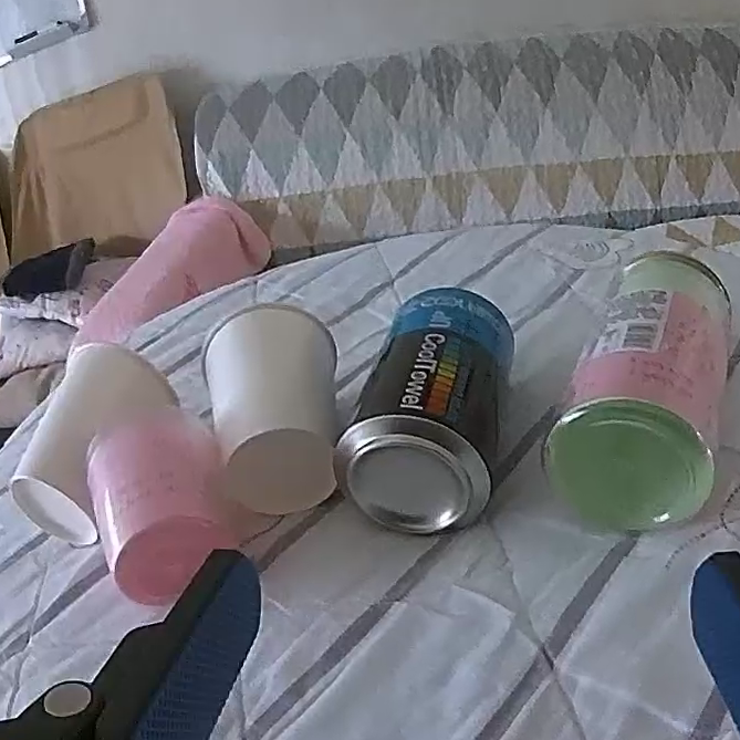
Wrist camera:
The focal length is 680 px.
[request] A pointer held at the green-lidded jar should indicate the pink cup seen at <162, 508>. Which way in the image does it aim horizontally, left or right?
[reply] Left
[request] To get the green-lidded jar out of the picture by the longest sideways route, do I slide it right or left?
[reply] Left
[request] Going from the top of the image toward the bottom, which do you get to later: the pink cup seen at <162, 508> or the white paper cup seen at <266, 358>?
[reply] The pink cup
